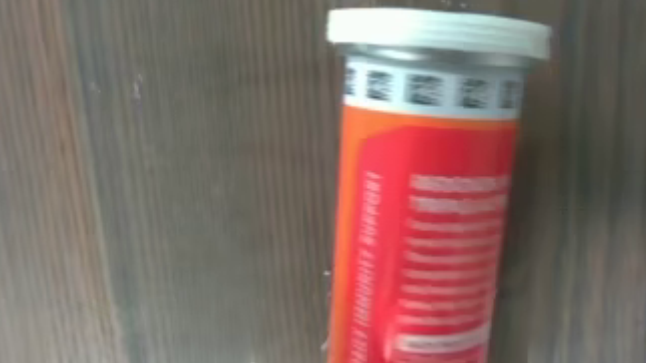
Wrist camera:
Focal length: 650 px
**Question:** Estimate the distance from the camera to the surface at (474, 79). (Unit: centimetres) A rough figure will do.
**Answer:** 8 cm

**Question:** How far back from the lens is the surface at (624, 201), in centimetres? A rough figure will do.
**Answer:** 13 cm

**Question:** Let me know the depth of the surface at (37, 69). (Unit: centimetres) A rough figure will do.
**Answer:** 14 cm

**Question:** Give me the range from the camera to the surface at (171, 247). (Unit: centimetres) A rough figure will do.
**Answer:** 14 cm

